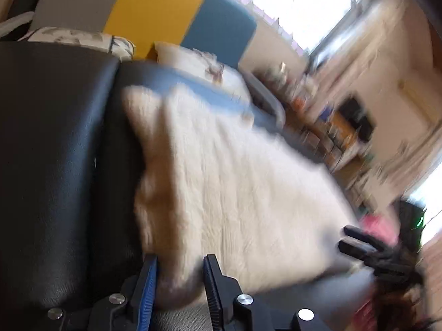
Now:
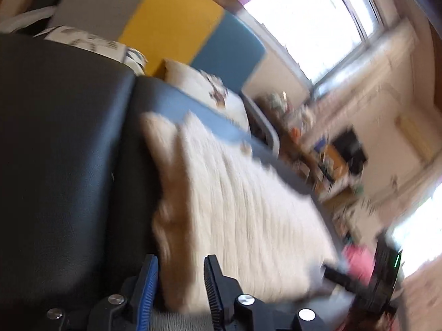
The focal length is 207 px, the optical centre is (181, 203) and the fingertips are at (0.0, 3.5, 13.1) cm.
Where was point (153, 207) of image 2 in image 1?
[135, 185]
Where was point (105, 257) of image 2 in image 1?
[90, 247]
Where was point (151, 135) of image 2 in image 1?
[133, 110]
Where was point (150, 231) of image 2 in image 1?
[133, 212]
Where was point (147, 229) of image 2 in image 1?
[129, 210]
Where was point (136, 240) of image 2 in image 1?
[118, 226]
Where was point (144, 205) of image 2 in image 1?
[126, 185]
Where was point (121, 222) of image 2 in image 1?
[105, 210]
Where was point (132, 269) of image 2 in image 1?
[120, 258]
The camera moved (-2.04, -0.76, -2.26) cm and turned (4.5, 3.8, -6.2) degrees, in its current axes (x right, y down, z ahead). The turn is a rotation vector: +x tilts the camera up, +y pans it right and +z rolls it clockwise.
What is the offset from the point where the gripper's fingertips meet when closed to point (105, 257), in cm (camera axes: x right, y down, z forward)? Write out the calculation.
In image 1: (90, 247)
Lens distortion: too large to triangulate
Depth ≈ 16.5 cm
Right of the camera ≈ -6.5 cm
Down from the camera ≈ 4.6 cm
Offset = (right, down, depth) − fingertips = (-6.5, 4.6, 16.5) − (0.0, 3.5, 13.1) = (-6.5, 1.1, 3.4) cm
If I closed now, would that point be between the fingertips? no
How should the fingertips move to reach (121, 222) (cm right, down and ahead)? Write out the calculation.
In image 1: (105, 210)
Lens distortion: small
Corrected for the turn = (105, 210) rotated by (-4.5, -3.8, 6.2) degrees = (87, 217)
Disparity in x = 87 − 121 = -34 px
Pixels from centre = 87 − 181 = -94 px
Depth = (focal length × move right − pixels from centre × move ahead) / disparity = (207 × (-2.04) − (-94) × (-2.26)) / (-34) = (-422.28 − 212.44) / (-34) = -634.72 / (-34) = 18.7 cm
Right of the camera ≈ -5.6 cm
Down from the camera ≈ 1.7 cm
Offset = (right, down, depth) − fingertips = (-5.6, 1.7, 18.7) − (0.0, 3.5, 13.1) = (-5.6, -1.8, 5.6) cm
If I closed now, would that point be between the fingertips? no
